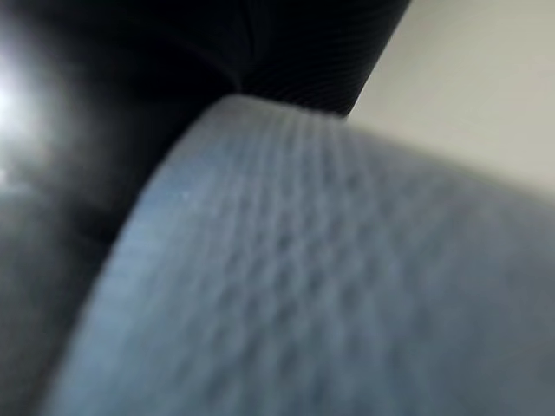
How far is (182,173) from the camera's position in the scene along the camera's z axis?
0.150 feet

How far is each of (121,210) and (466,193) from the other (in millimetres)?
53

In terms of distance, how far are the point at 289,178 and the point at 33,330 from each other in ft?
0.155

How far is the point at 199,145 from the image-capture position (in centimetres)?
4.8

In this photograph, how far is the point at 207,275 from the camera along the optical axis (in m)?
0.082

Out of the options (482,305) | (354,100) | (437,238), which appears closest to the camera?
(437,238)

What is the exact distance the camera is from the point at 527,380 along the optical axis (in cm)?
5.2

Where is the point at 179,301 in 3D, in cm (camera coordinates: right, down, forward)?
(-2.4, 2.3, 7.9)

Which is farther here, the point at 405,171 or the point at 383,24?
the point at 383,24

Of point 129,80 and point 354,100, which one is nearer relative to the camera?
point 129,80

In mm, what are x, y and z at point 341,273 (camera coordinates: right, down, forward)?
(20, 14, 72)

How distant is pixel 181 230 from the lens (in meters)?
0.046

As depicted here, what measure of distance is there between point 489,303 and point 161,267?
3.06 inches

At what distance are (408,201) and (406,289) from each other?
0.126ft

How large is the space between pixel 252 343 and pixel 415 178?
0.176 feet

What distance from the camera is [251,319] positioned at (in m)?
0.073

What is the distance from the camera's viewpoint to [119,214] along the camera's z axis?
0.049 meters

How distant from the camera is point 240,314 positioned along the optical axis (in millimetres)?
74

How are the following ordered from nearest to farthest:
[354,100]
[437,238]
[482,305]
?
1. [437,238]
2. [482,305]
3. [354,100]

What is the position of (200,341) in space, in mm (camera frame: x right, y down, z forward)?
(-17, 31, 72)

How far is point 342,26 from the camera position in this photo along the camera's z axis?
76mm

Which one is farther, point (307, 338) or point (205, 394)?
point (307, 338)
